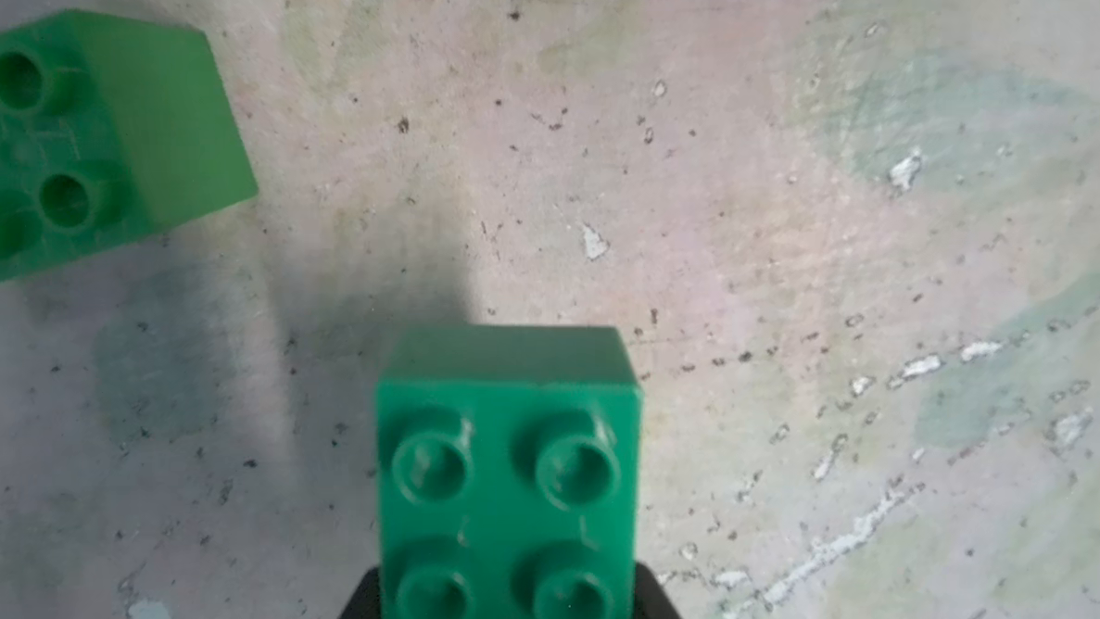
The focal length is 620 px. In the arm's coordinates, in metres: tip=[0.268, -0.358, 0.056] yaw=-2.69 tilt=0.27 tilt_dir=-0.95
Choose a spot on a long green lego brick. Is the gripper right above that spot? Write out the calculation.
Long green lego brick: pixel (509, 521)
Where the gripper would land: (506, 574)
Gap right in the image ≈ 0.002 m
Gap up in the image ≈ 0.022 m
Image right, in the arm's axes = (cos(yaw), sin(yaw)) = (cos(-2.69), sin(-2.69)) = (-0.900, -0.436)
Image up, in the arm's axes = (-sin(yaw), cos(yaw)) = (0.436, -0.900)
Move = gap right · image right + gap up · image up = 0.002 · (-0.900, -0.436) + 0.022 · (0.436, -0.900) = (0.008, -0.021) m
Target = tip + move = (0.268, -0.358) + (0.008, -0.021) = (0.276, -0.379) m
Distance to move = √(0.008² + (-0.021)²) = 0.022 m
Lined up (within 0.02 m)? 0.022 ≥ 0.02, so no
